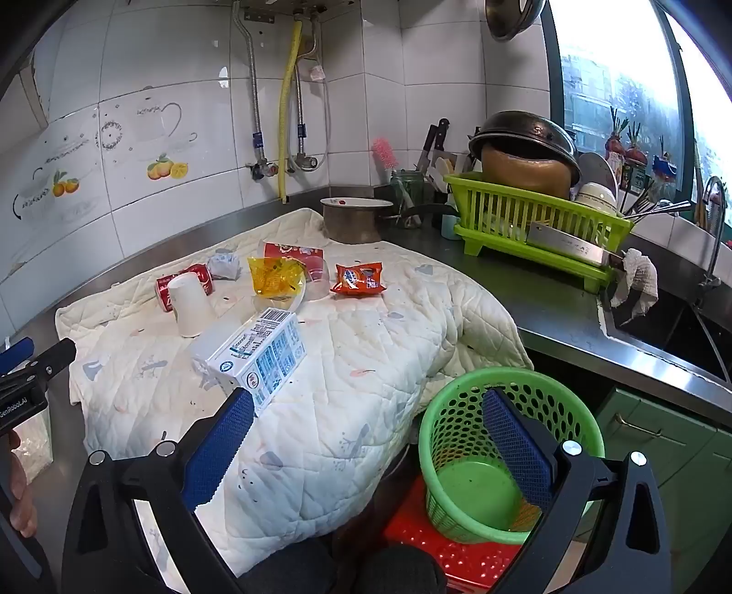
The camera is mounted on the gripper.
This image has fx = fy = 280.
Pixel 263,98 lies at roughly fifty-four centimetres from the camera.
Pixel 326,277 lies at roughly fifty centimetres from the camera.
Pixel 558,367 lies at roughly thirty-eight centimetres from the camera.
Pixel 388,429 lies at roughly thirty-three centimetres from the camera.
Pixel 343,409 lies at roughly twenty-seven centimetres from the camera.
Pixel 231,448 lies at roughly nine centimetres from the camera.
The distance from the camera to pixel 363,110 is sixty-five centimetres.
